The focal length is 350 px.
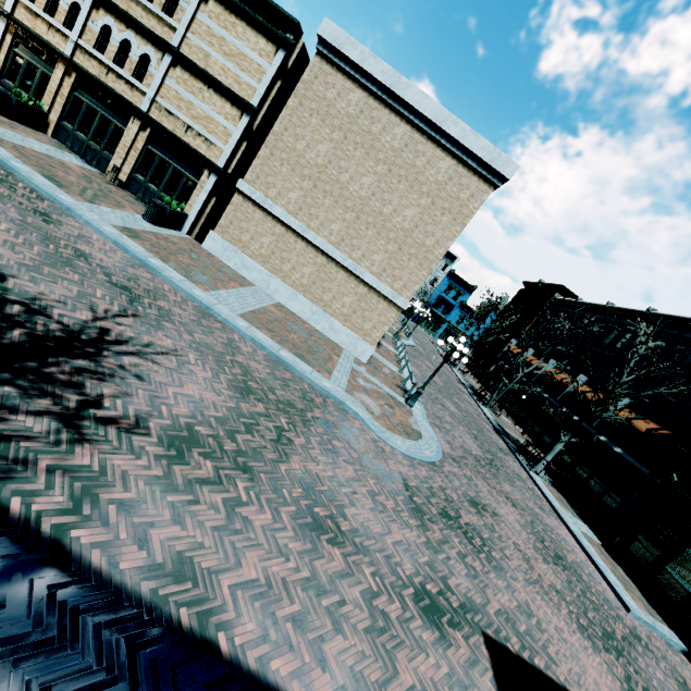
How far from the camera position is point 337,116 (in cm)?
1456

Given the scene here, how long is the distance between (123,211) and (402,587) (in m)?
15.0

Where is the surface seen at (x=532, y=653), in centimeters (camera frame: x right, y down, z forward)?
(352, 579, 656)

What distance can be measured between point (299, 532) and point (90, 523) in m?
2.87

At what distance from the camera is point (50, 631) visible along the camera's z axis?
294 cm

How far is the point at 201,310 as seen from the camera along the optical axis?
10376 millimetres

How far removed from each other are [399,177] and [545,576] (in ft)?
48.6

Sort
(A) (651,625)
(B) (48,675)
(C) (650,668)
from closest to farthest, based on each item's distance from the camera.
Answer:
(B) (48,675) → (C) (650,668) → (A) (651,625)

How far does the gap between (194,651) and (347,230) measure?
48.0 ft

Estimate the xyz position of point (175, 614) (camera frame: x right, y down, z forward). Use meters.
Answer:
(-1.75, 2.77, 3.59)

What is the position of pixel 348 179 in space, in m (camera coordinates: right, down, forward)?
(0.15, -7.19, 15.02)

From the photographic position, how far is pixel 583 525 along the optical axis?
53.6 feet

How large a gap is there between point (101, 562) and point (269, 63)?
17557mm

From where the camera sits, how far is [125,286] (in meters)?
8.74

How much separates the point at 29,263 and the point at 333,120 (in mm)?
12348

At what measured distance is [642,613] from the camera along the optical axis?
11.4m

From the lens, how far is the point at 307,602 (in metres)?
4.61

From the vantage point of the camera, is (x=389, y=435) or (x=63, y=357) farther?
(x=389, y=435)

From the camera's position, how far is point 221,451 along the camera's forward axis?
19.6 feet

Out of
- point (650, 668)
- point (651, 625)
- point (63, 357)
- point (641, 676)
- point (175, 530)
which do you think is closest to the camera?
point (175, 530)

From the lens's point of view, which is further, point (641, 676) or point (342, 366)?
point (342, 366)

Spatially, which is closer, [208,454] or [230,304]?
[208,454]

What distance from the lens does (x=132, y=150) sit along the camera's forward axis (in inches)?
614
